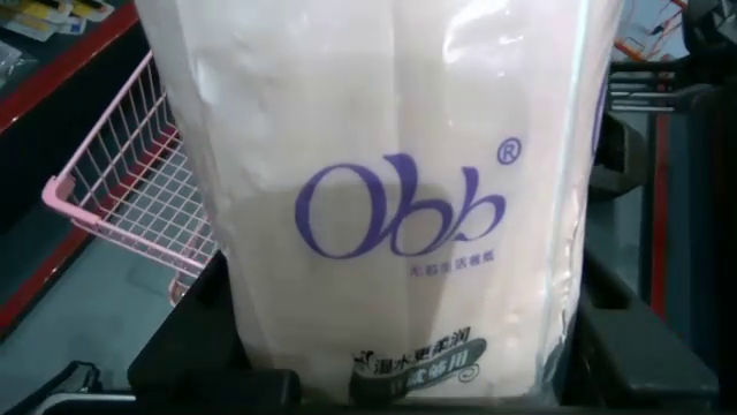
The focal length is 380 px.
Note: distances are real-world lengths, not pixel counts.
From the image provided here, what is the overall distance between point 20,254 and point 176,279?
0.389 metres

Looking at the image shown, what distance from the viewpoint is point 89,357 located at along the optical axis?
1021 mm

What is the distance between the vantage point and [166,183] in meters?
1.255

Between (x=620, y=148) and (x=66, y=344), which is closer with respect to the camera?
(x=66, y=344)

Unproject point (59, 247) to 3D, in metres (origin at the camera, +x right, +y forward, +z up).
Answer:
(-0.834, 1.028, -0.105)

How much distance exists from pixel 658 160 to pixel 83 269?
7.778 feet

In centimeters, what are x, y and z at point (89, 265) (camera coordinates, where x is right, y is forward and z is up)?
(-81.0, 110.6, -16.7)

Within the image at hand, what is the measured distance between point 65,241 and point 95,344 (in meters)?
0.293

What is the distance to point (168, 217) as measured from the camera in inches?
48.36

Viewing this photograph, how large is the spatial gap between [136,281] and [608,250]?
1.749 meters

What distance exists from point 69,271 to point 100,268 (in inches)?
2.86

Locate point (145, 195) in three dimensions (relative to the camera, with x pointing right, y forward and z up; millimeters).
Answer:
(-708, 1214, 41)

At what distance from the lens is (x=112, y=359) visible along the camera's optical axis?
1039 mm

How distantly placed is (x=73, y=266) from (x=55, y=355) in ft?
0.778

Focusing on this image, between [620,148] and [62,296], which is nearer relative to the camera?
[62,296]

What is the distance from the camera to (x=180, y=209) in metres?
1.232

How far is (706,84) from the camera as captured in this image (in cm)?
123.8

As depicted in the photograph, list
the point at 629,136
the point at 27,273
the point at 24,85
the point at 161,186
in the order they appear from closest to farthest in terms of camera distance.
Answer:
the point at 24,85, the point at 27,273, the point at 161,186, the point at 629,136

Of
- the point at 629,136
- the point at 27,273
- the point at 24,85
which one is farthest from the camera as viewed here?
the point at 629,136

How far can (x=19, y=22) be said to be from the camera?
31.58 inches

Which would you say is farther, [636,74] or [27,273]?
[636,74]

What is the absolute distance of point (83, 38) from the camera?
0.836 metres

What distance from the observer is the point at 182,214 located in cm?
123.8
